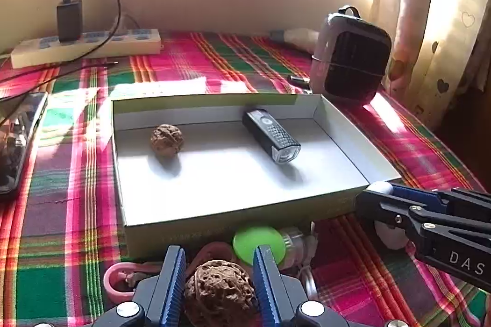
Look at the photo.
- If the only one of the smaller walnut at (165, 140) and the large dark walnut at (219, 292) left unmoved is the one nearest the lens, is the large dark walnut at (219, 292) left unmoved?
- Yes.
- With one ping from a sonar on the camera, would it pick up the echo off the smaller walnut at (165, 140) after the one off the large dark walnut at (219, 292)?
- Yes.
